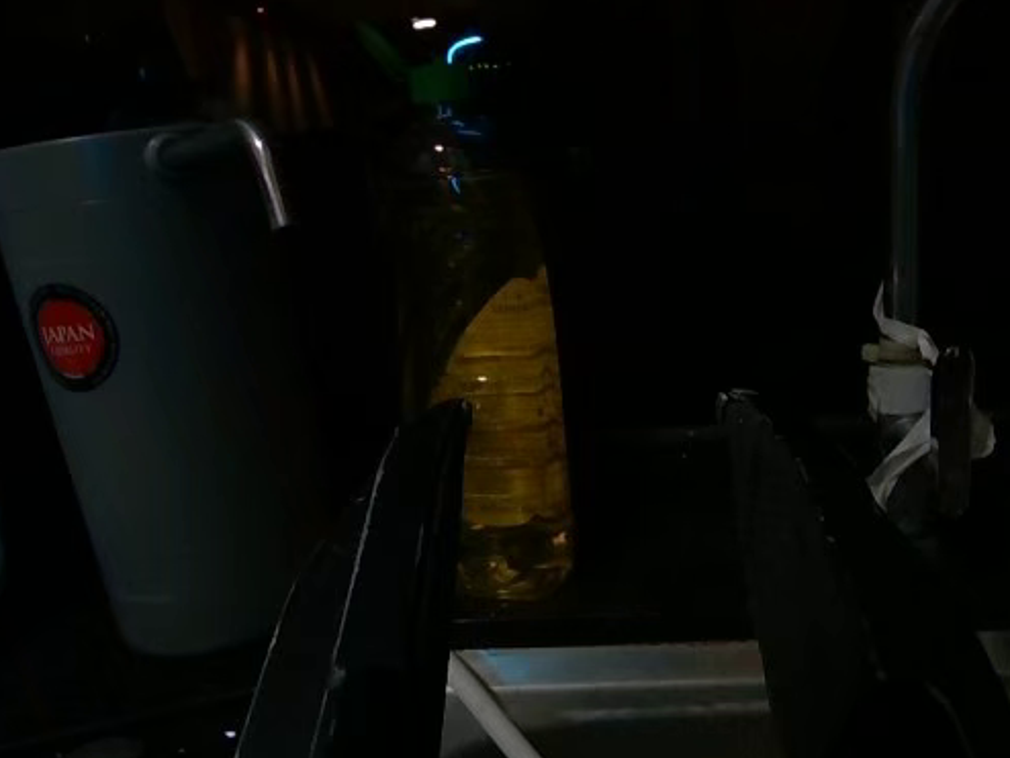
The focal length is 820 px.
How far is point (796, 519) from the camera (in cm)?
8.3
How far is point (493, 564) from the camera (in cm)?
41.6
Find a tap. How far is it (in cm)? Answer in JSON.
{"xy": [906, 148], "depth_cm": 36.4}
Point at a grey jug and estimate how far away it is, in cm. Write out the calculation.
Position in the image: (144, 411)
Endpoints: (114, 133), (265, 632)
Size in the image = sqrt((265 - 114)**2 + (632 - 133)**2) = 521 px
Physical size ~ 23.5 cm
Depth = focal length * physical size / size in the image = 820 * 23.5 / 521 = 37.0 cm
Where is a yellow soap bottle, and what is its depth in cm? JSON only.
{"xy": [497, 411], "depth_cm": 40.7}
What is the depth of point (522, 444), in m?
0.41
